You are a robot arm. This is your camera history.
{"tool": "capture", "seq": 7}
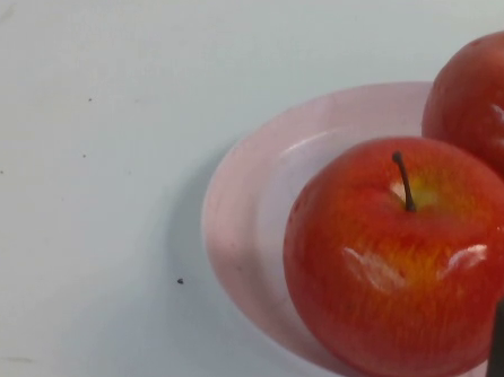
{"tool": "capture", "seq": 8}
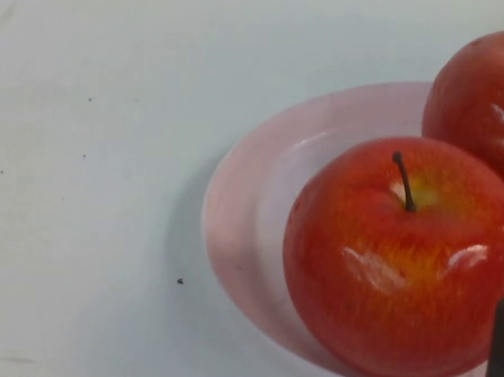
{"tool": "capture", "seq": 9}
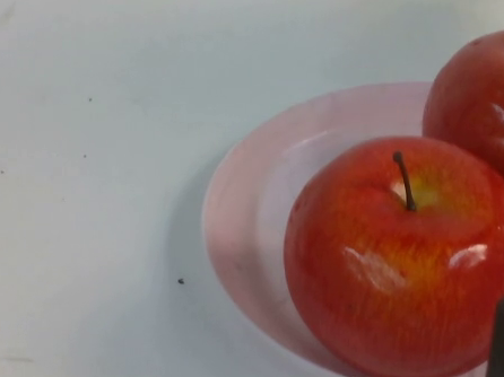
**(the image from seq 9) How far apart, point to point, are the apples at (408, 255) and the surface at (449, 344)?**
0.029 meters.

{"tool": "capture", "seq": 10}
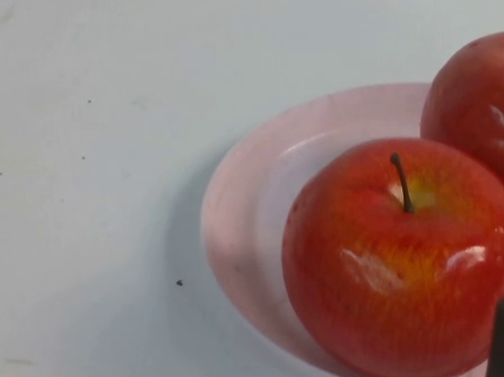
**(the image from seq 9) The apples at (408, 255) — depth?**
0.184 meters.

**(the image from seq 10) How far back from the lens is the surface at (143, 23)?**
0.460 meters.

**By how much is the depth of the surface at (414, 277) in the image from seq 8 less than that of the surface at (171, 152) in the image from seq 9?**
0.163 meters.

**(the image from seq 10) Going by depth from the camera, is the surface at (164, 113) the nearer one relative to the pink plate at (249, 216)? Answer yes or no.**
No.

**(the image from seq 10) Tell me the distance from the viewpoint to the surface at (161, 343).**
0.258 meters.

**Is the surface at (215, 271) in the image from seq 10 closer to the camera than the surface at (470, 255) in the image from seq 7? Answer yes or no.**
No.

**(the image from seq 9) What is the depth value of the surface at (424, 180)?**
0.201 meters.

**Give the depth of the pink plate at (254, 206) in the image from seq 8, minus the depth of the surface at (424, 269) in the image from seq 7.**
0.118 meters.

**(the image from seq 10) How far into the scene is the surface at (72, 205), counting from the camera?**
0.324 meters.

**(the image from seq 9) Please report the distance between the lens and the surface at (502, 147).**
0.235 meters.

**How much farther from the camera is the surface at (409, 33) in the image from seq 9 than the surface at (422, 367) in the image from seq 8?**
0.224 meters.

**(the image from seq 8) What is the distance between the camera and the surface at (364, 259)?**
0.188 meters.

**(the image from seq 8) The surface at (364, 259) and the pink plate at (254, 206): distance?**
0.119 meters.

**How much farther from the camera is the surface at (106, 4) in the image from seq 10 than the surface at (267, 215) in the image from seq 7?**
0.186 meters.

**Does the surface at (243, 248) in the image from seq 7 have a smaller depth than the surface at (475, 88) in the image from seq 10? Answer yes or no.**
No.

